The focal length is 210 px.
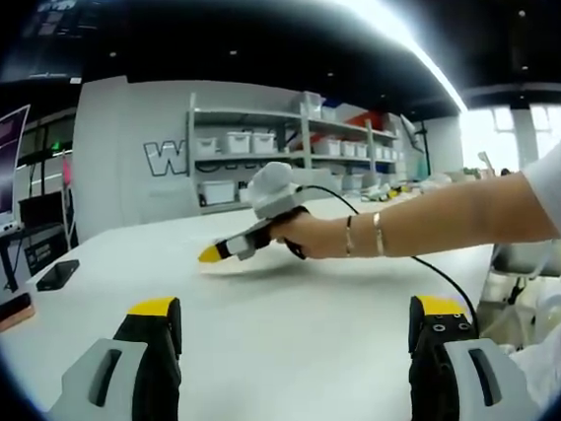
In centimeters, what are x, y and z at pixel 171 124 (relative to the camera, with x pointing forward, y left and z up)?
(255.4, 161.2, 123.8)

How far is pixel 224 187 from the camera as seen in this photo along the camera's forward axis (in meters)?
2.62

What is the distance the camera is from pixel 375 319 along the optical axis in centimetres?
17.6

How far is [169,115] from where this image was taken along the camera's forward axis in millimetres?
2526

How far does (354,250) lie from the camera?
0.855 feet

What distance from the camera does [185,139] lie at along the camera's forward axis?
267.1 centimetres

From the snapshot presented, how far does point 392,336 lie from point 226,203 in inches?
101.74

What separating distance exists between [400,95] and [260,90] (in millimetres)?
3301

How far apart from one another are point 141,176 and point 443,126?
6629mm

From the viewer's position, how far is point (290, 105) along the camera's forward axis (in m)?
3.33

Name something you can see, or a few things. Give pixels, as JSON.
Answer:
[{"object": "dark phone", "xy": [58, 274]}]

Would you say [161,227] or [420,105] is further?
[420,105]

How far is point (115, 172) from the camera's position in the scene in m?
2.19

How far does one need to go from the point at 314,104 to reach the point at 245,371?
11.422 feet

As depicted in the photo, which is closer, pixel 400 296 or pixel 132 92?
pixel 400 296

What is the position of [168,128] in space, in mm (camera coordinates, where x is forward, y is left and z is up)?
(2539, 1644, 1174)

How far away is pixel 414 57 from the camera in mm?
2414

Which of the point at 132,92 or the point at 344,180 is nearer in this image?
the point at 132,92
